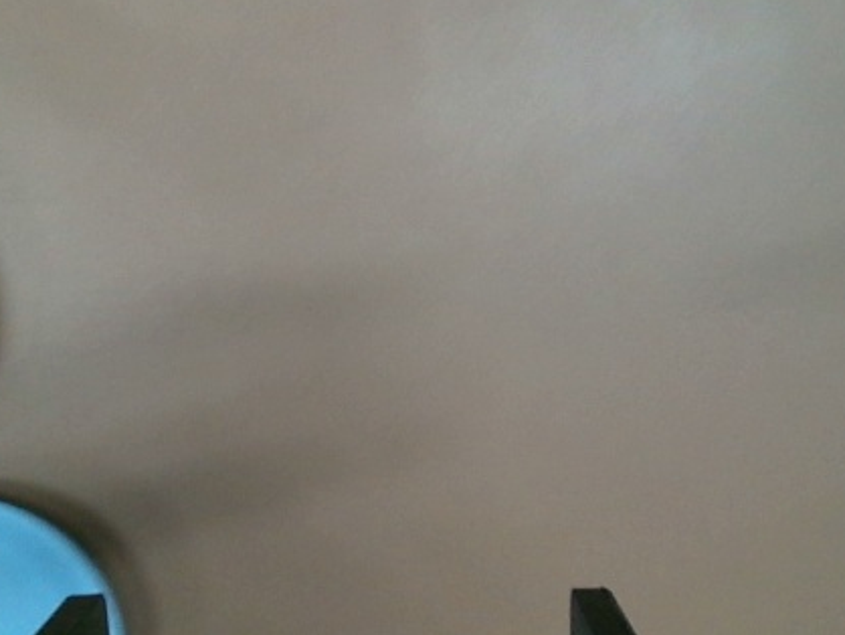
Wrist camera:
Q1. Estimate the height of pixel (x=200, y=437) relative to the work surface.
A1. ~0 centimeters

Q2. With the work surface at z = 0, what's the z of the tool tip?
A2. ~32 centimeters

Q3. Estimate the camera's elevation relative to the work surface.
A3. ~47 centimeters

